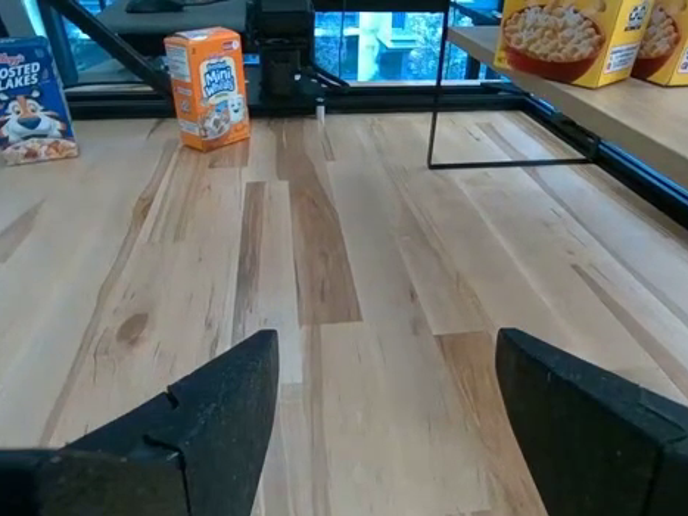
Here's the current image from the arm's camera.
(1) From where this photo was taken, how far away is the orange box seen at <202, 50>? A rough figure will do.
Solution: 20 inches.
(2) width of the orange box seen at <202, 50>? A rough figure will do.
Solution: 3 inches.
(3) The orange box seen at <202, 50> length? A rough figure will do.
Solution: 5 inches.
